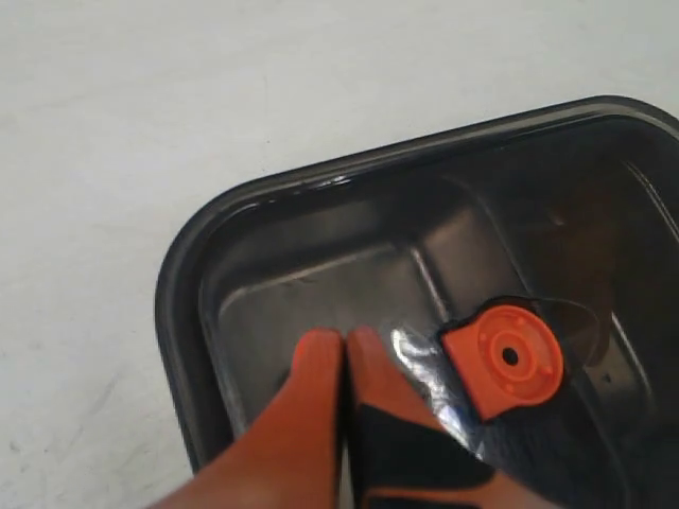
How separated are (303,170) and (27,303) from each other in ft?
0.360

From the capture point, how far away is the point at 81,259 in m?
0.196

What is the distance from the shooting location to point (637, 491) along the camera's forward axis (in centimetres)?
21.7

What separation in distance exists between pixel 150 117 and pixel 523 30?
23.1cm

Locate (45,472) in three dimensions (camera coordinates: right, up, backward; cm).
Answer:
(-9.3, -7.7, -16.8)

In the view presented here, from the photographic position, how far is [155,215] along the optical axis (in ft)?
0.691

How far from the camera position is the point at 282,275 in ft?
0.703

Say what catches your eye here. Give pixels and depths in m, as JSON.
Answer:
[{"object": "valve", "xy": [506, 358], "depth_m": 0.159}]

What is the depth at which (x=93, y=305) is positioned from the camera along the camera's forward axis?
19.1cm

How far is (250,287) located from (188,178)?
2.14 inches

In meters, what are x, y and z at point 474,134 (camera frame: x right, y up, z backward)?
(0.048, 0.034, -0.185)

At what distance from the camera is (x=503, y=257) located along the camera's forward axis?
22.0 cm

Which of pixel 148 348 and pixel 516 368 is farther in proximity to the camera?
pixel 148 348

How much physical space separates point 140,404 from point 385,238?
0.379 ft

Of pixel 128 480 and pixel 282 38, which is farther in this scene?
pixel 282 38

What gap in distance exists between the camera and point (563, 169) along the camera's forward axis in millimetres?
222

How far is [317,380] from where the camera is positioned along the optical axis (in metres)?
0.091
